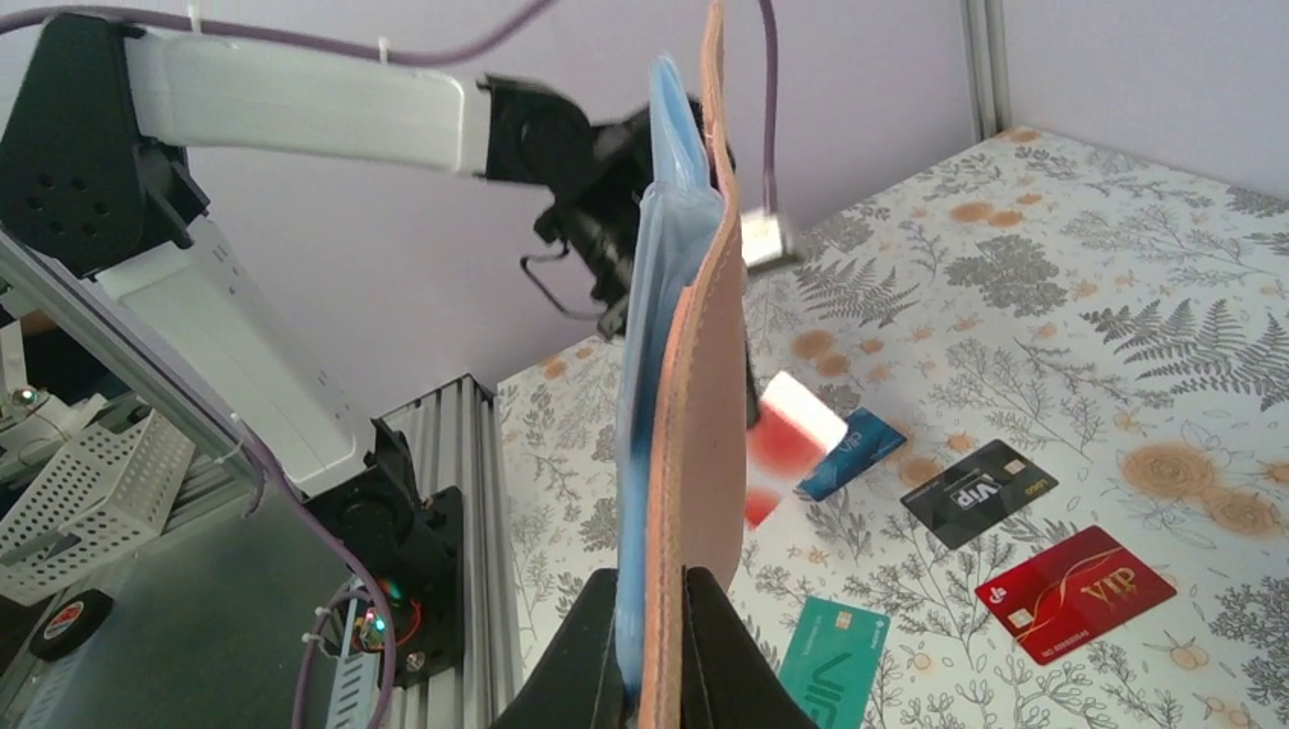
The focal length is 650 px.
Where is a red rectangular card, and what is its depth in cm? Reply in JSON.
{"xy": [1063, 599], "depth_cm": 36.6}
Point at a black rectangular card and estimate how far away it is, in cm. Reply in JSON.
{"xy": [982, 489], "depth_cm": 43.8}
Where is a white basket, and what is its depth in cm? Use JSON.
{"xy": [91, 509], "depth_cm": 78.6}
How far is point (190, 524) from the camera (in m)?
0.825
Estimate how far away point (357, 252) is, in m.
0.726
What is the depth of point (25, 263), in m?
0.596
